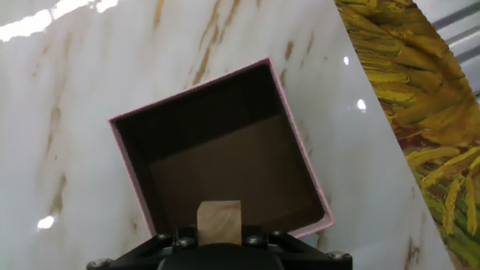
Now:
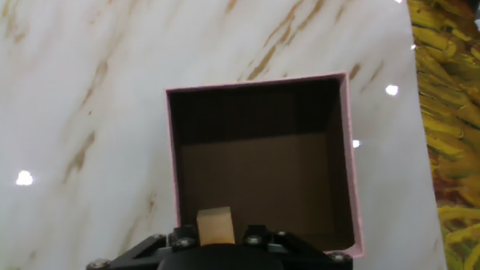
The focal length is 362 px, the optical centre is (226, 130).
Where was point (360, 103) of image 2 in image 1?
[302, 77]
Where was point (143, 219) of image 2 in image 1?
[131, 242]
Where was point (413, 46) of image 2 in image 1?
[337, 8]
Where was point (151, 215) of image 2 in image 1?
[137, 237]
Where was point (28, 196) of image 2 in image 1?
[21, 250]
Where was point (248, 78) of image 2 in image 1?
[193, 83]
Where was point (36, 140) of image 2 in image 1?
[14, 196]
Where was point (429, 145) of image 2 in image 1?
[380, 97]
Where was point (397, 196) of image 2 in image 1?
[363, 155]
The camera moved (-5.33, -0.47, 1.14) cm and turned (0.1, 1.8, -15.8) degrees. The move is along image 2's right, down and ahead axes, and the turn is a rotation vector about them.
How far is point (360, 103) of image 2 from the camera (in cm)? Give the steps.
In image 1: (302, 77)
Lens distortion: small
Without the rotation = (302, 77) rotated by (-0.1, -1.8, 15.8) degrees = (302, 99)
Disparity in x = 302 − 360 = -58 px
Pixels from centre = 302 − 226 = 76 px
Depth = (focal length × move right − pixels from centre × move ahead) / disparity = (362 × (-5.33) − 76 × 1.14) / (-58) = (-1929.46 − 86.64) / (-58) = -2016.1 / (-58) = 34.8 cm
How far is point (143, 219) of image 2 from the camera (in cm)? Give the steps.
In image 1: (131, 242)
Lens distortion: small
Without the rotation = (131, 242) rotated by (-0.1, -1.8, 15.8) degrees = (91, 212)
Disparity in x = 91 − 143 = -52 px
Pixels from centre = 91 − 226 = -135 px
Depth = (focal length × move right − pixels from centre × move ahead) / disparity = (362 × (-5.33) − (-135) × 1.14) / (-52) = (-1929.46 − (-153.9)) / (-52) = -1775.56 / (-52) = 34.1 cm
